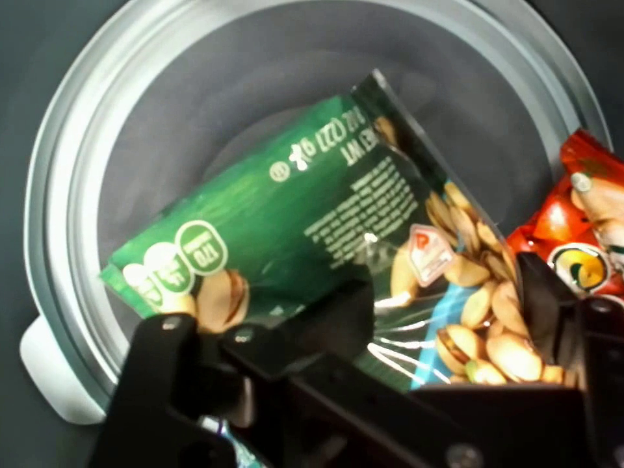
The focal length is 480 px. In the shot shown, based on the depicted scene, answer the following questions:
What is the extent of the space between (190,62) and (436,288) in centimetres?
11.6

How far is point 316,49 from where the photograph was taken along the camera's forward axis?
0.585ft

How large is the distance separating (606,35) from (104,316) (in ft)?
0.683

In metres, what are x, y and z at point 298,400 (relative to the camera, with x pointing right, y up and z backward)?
(-0.003, -0.033, -0.095)

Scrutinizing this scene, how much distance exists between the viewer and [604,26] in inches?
6.36

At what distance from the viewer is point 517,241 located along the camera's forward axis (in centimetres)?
17.6

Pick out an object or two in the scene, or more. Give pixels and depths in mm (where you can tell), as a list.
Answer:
- green sachet (255, 208): 145 mm
- red sachet (620, 259)

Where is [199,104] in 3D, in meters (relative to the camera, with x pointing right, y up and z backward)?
(-0.041, 0.048, -0.179)

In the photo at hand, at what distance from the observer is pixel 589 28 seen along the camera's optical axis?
16.3 centimetres

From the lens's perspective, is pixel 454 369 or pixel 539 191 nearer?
pixel 454 369

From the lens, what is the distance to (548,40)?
6.67 inches

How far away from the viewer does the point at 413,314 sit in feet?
0.504

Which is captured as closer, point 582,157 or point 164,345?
point 164,345

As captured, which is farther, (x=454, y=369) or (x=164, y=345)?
(x=454, y=369)

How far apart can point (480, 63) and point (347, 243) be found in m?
0.091

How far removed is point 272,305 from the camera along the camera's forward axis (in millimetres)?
150

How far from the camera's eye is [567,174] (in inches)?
6.72

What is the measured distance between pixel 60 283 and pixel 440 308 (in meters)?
0.133
